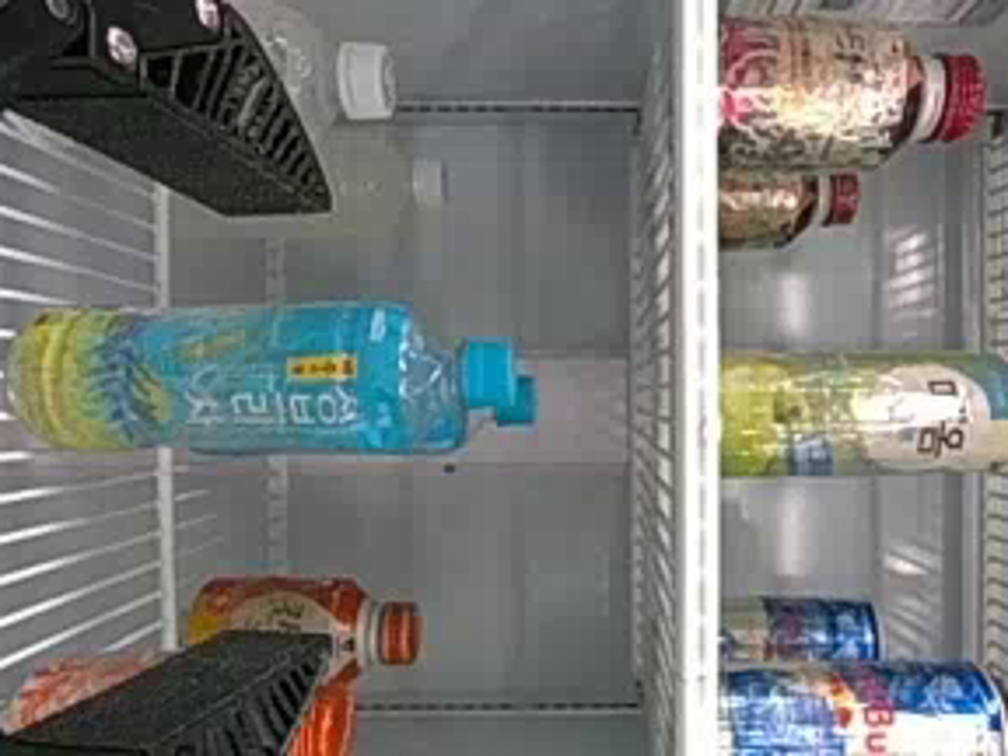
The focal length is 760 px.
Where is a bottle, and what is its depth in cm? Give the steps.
Location: (313, 376)
Edges: (271, 309), (271, 449)
Span in the image = 449 − 309 = 140 px
Real span ≈ 6.1 cm
Depth = focal length × real span / span in the image = 760 × 6.1 / 140 = 33.1 cm
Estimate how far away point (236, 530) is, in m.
0.558
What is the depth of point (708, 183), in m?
0.269
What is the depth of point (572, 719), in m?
0.579
